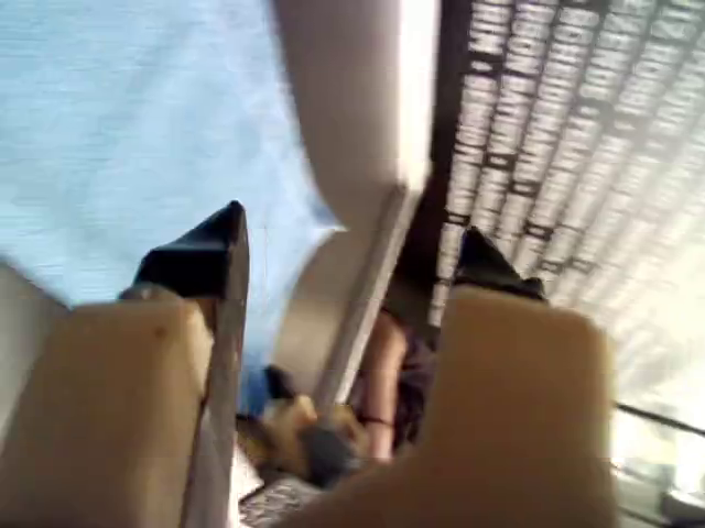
I'm checking: the spot at (378, 356) further than 300 cm from the camera? No
